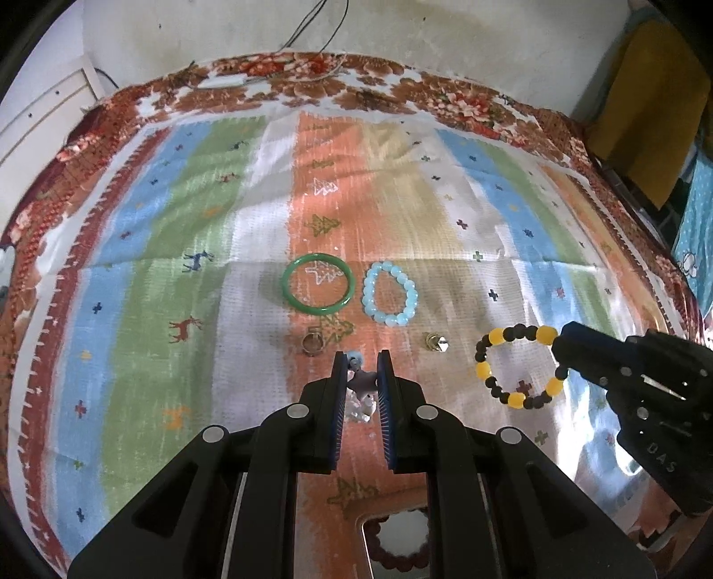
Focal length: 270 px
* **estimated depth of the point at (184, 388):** 19 centimetres
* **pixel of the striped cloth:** (156, 312)
